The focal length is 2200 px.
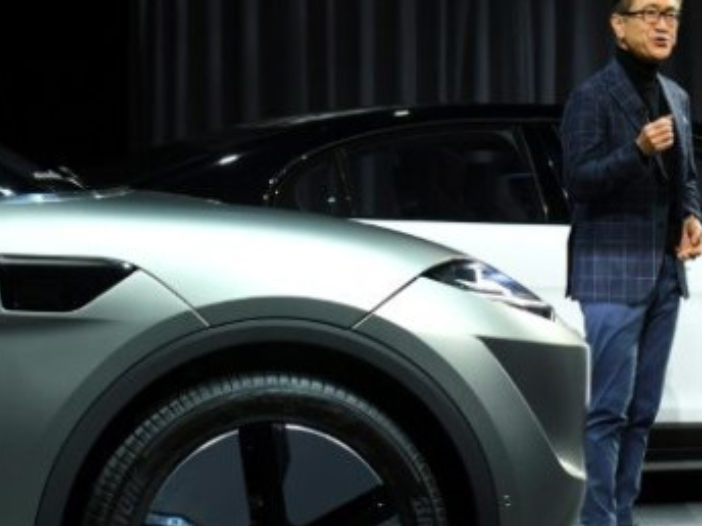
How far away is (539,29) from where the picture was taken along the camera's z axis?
12439mm

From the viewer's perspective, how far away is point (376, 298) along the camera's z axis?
14.3ft

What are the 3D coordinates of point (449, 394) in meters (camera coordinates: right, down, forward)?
(0.20, 0.26, 4.36)

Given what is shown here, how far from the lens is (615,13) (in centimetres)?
624

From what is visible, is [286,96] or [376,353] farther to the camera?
[286,96]

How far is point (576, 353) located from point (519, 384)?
22cm

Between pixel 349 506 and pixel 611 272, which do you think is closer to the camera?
pixel 349 506

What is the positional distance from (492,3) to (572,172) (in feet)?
20.0

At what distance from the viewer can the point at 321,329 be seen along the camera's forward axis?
4.30 meters

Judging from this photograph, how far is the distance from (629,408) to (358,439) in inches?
86.1

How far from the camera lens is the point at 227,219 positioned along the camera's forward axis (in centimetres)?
439

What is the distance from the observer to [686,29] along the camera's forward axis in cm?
1345

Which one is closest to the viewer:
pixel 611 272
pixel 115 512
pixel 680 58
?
pixel 115 512

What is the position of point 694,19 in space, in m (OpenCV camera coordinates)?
(2.12, -1.51, 13.49)

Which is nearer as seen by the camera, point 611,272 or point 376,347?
point 376,347

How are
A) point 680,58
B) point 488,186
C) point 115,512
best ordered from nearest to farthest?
point 115,512 < point 488,186 < point 680,58

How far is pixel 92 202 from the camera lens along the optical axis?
4.34 m

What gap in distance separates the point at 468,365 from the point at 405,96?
24.4ft

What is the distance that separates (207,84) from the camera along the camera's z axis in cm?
1106

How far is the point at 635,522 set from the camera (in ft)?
23.2

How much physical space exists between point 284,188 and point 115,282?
2.80 metres

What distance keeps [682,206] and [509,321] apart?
1878mm

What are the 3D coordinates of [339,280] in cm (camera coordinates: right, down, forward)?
(-2, 3, 433)
